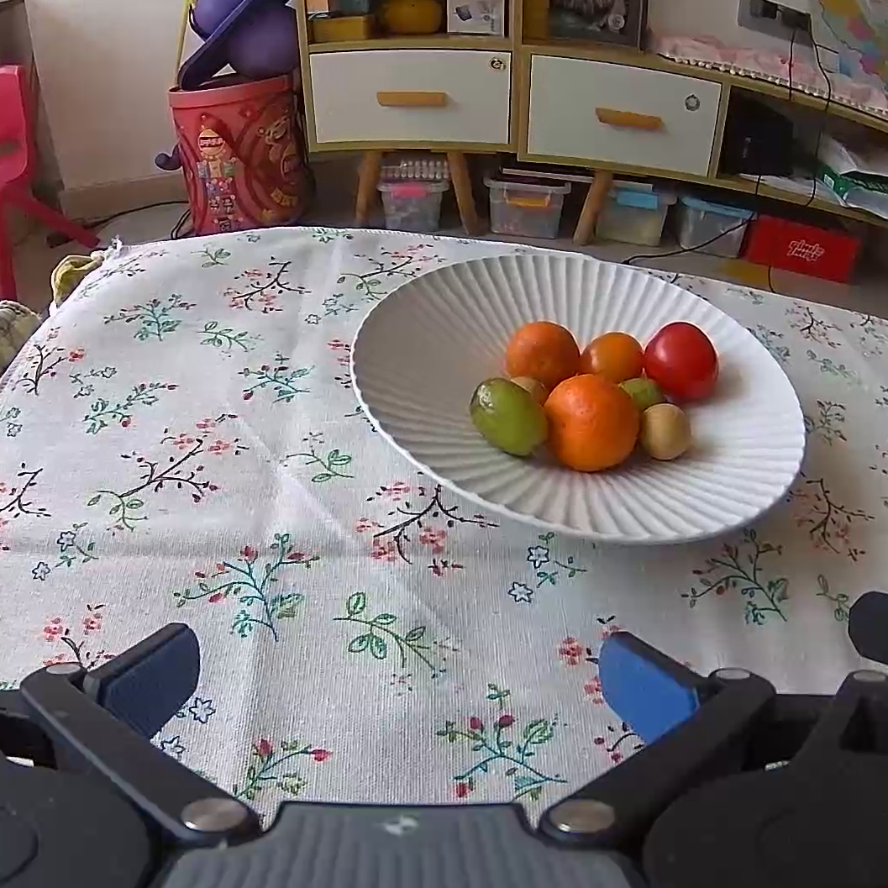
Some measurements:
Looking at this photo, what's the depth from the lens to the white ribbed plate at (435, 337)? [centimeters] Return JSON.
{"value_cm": 30.8}
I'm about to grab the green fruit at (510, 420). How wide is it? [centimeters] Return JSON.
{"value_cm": 3.5}
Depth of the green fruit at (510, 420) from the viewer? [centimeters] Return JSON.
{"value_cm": 25.1}
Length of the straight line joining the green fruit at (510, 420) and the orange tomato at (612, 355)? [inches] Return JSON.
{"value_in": 3.1}
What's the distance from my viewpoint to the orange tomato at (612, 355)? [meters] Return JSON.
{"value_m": 0.288}
